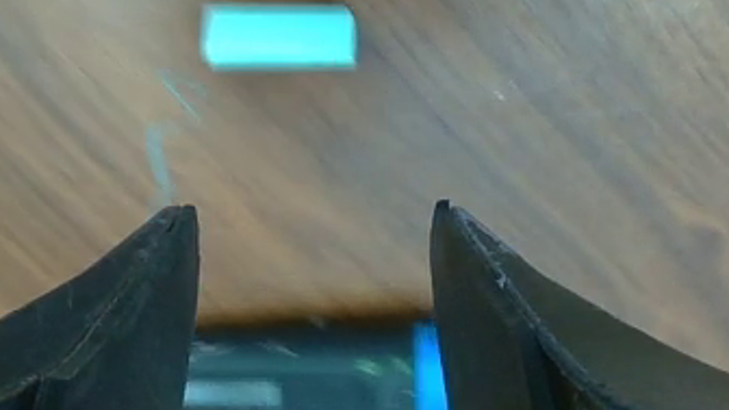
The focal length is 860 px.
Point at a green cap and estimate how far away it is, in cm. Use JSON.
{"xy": [276, 35], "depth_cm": 17.5}
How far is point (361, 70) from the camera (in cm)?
18.6
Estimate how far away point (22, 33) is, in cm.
18.3
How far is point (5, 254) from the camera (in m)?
0.211
